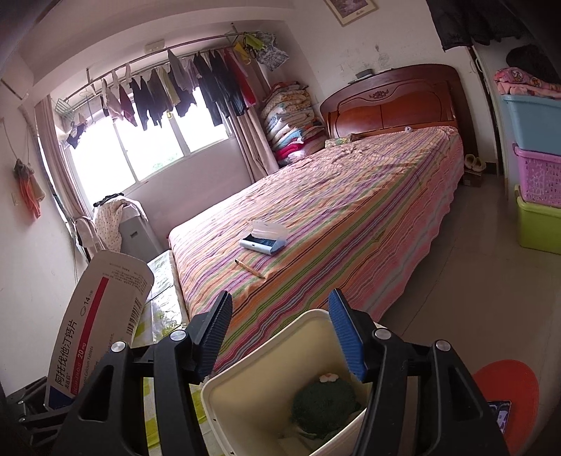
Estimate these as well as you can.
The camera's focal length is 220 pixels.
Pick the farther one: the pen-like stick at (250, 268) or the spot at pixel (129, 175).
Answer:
The spot at pixel (129, 175), it's more distant.
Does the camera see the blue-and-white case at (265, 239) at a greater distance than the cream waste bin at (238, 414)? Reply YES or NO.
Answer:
YES
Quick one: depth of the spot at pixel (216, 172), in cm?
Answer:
Around 280.7 cm.
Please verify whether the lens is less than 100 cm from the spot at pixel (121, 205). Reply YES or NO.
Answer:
NO
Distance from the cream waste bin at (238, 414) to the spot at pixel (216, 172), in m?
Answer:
I'd say 2.942 m.
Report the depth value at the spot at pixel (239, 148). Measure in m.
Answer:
That's 2.889 m.
